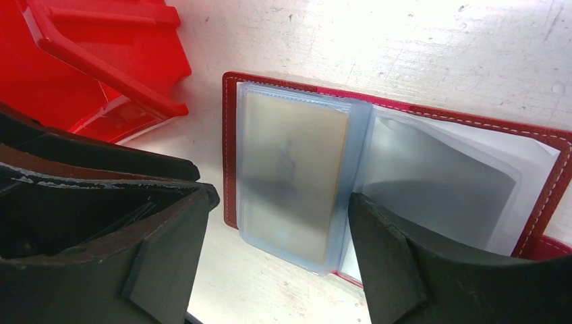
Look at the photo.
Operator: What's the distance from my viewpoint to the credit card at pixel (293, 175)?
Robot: 5.7 in.
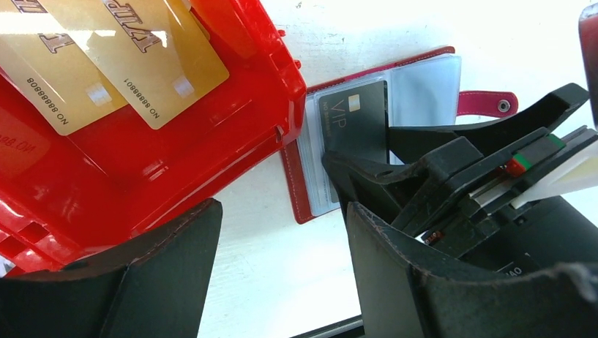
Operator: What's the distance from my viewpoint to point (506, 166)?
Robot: 4.7 in.
